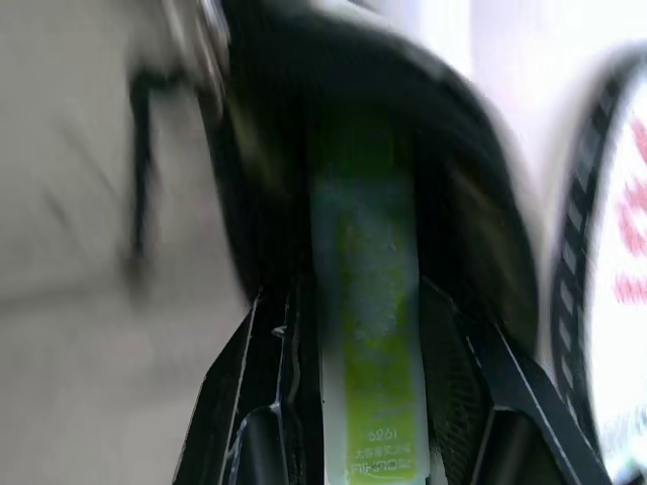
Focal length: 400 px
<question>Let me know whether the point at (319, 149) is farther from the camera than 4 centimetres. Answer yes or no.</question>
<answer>Yes.</answer>
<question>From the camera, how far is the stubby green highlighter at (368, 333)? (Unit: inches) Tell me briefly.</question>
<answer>The distance from the camera to the stubby green highlighter at (368, 333) is 3.4 inches.</answer>
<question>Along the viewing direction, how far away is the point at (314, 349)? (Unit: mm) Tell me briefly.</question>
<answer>The point at (314, 349) appears at a camera distance of 72 millimetres.</answer>
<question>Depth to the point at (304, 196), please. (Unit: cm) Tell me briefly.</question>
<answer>The depth of the point at (304, 196) is 9.4 centimetres.</answer>
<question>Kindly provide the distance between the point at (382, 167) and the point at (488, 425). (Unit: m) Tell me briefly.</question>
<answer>From the point at (382, 167) to the point at (488, 425) it is 0.054 metres.</answer>
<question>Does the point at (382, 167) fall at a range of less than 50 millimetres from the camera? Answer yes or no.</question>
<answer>No.</answer>
